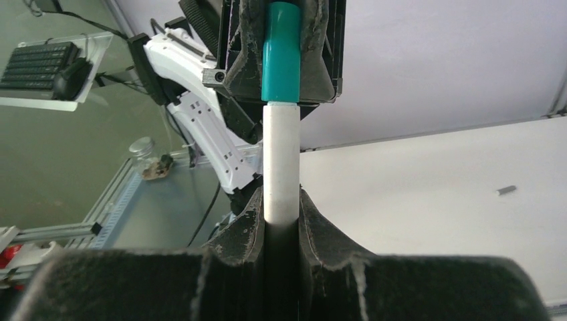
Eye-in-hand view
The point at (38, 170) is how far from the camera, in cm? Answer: 138.8
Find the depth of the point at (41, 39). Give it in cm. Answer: 77.6
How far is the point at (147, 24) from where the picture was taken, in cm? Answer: 66.8
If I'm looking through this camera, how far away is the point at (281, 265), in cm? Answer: 9.6
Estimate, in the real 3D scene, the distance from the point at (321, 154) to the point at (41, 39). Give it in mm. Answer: 826
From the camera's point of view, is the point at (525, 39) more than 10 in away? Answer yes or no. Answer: yes
